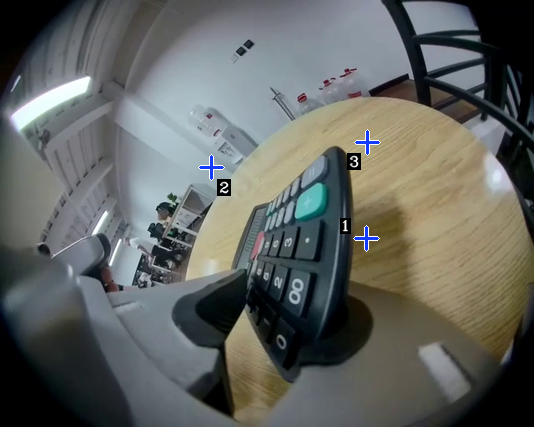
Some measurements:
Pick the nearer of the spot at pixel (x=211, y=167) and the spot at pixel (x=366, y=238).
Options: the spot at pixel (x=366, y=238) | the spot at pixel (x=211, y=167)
the spot at pixel (x=366, y=238)
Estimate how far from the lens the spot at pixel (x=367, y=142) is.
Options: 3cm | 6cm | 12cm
12cm
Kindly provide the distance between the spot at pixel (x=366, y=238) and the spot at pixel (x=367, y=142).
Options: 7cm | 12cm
12cm
